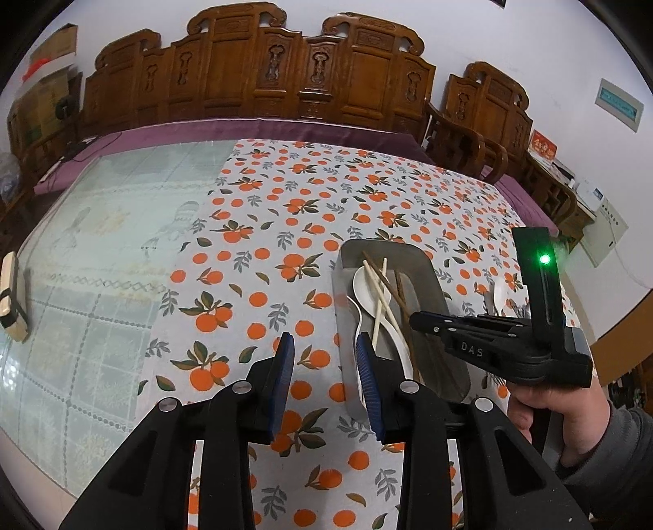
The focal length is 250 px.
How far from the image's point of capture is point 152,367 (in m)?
0.215

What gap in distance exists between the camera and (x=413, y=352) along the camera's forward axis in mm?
266

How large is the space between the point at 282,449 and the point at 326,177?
1.571 ft

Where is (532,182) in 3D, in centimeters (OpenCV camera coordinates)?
(131.3, -60.5, 110.5)

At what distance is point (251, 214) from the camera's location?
38.9 centimetres

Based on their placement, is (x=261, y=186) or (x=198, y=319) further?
(x=261, y=186)

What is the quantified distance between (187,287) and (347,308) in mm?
204

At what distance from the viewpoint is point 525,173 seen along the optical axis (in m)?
1.159

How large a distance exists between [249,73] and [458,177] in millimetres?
1074

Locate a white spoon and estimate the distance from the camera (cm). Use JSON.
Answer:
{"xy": [362, 282], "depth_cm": 30.0}

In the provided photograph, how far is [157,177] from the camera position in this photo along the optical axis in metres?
0.436

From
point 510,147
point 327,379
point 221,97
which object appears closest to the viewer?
point 327,379

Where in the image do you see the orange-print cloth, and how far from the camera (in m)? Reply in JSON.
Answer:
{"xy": [286, 212], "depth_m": 0.403}

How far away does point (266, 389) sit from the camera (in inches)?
3.35

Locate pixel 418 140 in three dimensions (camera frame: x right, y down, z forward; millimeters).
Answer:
(490, -727, 1129)

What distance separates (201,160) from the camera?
0.490m

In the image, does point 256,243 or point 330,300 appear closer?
point 330,300

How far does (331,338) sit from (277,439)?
12.8 cm

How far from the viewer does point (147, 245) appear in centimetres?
32.2

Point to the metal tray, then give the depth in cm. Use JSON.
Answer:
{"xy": [429, 265], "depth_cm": 30.7}
